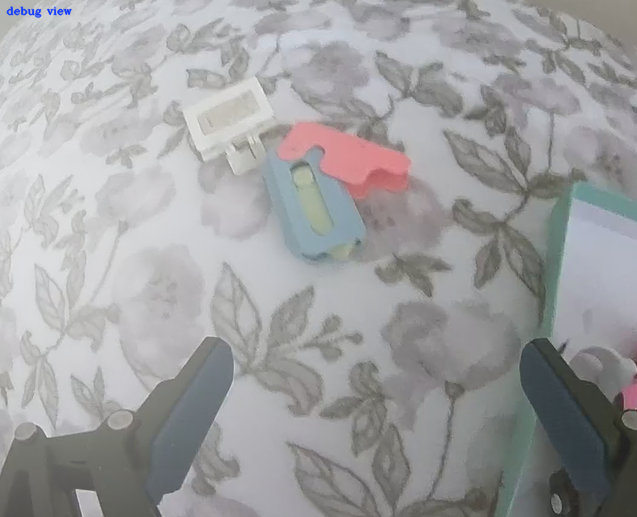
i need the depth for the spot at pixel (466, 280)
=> 0.181m from the camera.
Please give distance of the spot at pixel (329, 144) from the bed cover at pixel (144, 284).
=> Roughly 0.133m in a straight line.
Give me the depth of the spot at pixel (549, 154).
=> Somewhere near 0.200m.
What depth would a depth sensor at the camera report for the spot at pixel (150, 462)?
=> Around 0.066m.
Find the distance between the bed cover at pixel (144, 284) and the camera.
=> Close to 0.203m.
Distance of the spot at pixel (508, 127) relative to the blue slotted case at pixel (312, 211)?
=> It's about 0.141m.
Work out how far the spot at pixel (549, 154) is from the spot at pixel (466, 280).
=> 0.108m
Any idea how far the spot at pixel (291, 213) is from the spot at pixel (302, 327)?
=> They're about 0.057m apart.
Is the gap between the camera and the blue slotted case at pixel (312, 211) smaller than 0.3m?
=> yep
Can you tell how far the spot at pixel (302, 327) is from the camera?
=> Somewhere near 0.184m.
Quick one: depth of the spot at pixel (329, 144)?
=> 0.197m.
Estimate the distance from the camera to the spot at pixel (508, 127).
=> It's 0.210m away.
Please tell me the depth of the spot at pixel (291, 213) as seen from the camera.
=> 0.187m from the camera.
